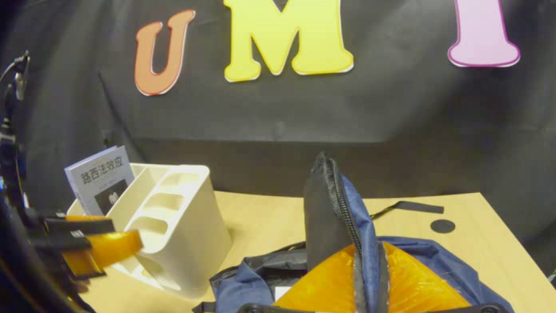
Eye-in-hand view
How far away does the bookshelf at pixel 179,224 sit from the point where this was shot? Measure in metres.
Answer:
approx. 0.356 metres
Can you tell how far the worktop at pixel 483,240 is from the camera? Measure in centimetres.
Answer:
approx. 37.7 centimetres
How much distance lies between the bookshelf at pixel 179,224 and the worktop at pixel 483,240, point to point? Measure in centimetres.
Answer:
approx. 55.0 centimetres
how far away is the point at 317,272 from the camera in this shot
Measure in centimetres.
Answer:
approx. 10.9 centimetres
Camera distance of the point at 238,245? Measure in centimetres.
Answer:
approx. 54.6 centimetres
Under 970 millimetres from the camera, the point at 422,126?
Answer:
yes
